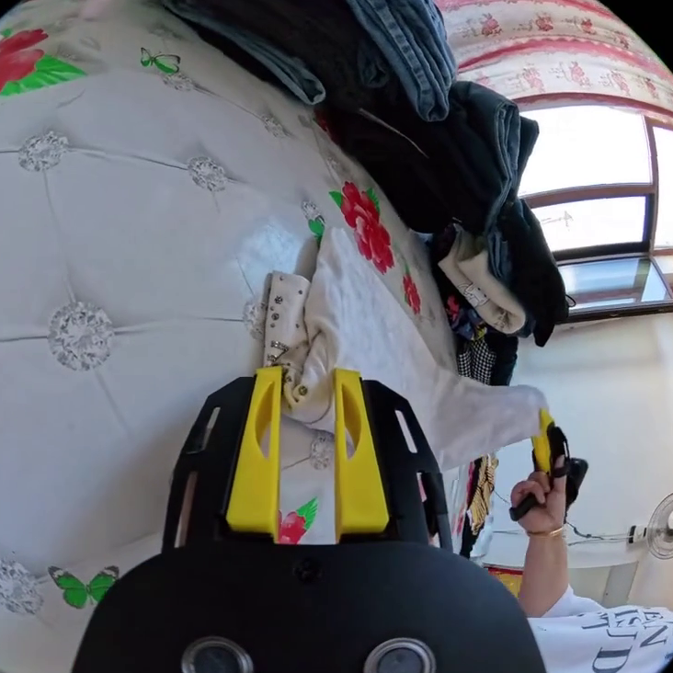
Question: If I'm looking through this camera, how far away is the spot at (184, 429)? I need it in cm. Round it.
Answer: Close to 13 cm.

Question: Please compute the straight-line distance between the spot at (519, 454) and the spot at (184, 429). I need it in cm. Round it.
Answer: Around 233 cm, point to point.

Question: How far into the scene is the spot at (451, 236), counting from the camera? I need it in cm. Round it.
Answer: That's 67 cm.

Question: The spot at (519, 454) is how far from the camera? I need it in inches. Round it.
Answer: The depth is 64 in.

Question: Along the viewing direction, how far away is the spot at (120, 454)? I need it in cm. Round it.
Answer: It's 10 cm away.

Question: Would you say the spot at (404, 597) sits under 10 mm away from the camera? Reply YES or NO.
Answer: NO

